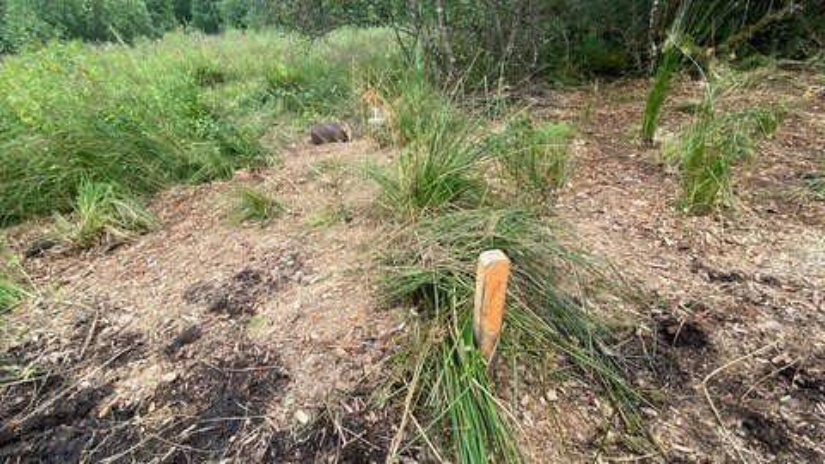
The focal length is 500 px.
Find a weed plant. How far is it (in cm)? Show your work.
Location: (105, 215)
Opposite edges: (57, 219), (153, 215)
Size in the image = √((153 - 57)² + (219 - 215)²) = 96 px
Real size ≈ 47.9 cm
Depth = focal length × real size / size in the image = 500 × 47.9 / 96 = 249.5 cm
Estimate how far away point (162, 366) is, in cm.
173.5
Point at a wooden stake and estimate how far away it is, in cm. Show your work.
Location: (490, 299)
Opposite edges: (485, 356), (495, 250)
Size in the image = √((495 - 485)² + (356 - 250)²) = 106 px
Real size ≈ 30.0 cm
Depth = focal length × real size / size in the image = 500 × 30.0 / 106 = 141.5 cm
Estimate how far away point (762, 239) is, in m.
2.074
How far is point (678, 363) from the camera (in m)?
1.628
